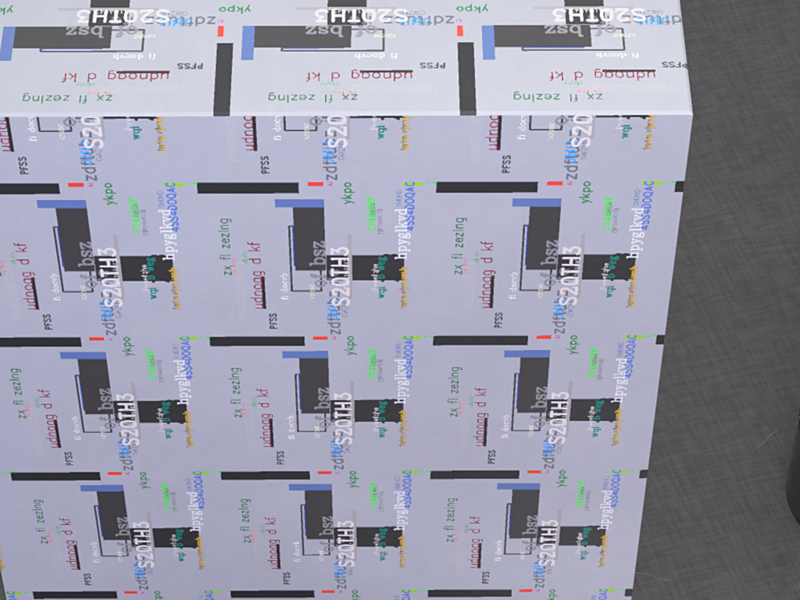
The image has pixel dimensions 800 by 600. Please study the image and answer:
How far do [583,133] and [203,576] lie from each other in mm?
224

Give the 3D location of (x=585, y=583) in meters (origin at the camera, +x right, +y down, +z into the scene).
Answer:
(0.058, 0.089, 0.804)

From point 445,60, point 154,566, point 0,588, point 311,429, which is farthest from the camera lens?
point 0,588

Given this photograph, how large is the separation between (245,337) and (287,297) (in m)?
0.02

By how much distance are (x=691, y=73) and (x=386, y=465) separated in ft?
1.23

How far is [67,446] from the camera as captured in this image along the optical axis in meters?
0.75

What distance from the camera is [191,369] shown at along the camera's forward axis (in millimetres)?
723

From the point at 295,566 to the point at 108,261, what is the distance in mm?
150

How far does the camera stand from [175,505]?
2.530 feet

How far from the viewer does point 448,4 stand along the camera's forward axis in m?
0.67

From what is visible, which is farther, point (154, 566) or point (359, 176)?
point (154, 566)

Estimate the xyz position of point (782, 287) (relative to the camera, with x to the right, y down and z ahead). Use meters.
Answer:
(0.150, -0.005, 1.001)

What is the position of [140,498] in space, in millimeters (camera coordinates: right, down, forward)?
(-78, 59, 768)

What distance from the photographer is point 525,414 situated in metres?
0.74

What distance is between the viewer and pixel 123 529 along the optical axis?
30.73 inches

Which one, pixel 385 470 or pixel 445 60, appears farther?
pixel 385 470

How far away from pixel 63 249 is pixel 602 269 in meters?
0.14

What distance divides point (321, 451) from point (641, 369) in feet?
0.32

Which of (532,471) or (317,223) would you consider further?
(532,471)

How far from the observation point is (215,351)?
0.72 m

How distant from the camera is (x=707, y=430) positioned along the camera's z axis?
0.95 m

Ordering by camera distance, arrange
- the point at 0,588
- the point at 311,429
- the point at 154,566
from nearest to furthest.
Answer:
the point at 311,429, the point at 154,566, the point at 0,588

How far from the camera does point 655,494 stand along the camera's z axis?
93.6cm
